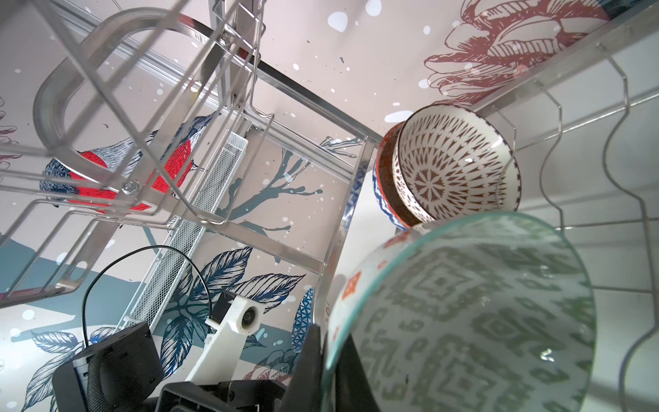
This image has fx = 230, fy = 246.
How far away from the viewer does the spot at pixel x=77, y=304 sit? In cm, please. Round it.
48
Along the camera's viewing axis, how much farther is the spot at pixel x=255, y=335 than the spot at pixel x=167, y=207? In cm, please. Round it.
39
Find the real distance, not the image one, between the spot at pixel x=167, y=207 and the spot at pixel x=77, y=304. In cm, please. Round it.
52
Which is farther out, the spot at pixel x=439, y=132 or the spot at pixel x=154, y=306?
spot at pixel x=154, y=306
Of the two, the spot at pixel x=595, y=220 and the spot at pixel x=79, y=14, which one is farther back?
spot at pixel x=79, y=14
